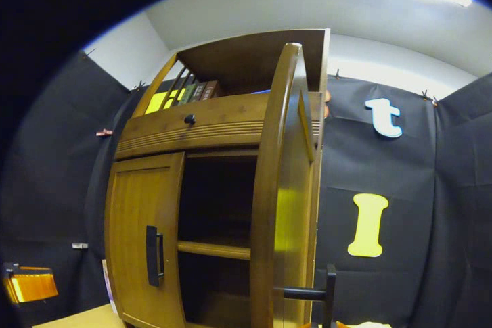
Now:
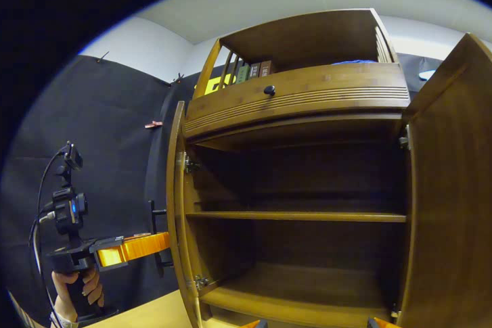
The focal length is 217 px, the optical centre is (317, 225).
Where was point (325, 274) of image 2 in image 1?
[241, 302]
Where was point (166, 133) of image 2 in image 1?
[112, 144]
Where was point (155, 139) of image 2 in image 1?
[102, 149]
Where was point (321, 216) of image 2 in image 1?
[217, 253]
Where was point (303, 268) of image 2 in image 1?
[221, 296]
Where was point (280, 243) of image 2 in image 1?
[199, 268]
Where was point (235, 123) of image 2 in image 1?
[156, 150]
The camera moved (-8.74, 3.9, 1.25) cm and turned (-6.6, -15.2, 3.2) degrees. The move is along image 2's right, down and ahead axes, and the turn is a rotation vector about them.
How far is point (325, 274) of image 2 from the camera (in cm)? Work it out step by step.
Match in image 1: (241, 302)
Lens distortion: too large to triangulate
Depth ~ 74.0 cm
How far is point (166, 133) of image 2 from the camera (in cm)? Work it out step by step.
Match in image 1: (112, 144)
Lens distortion: too large to triangulate
Depth ~ 88.5 cm
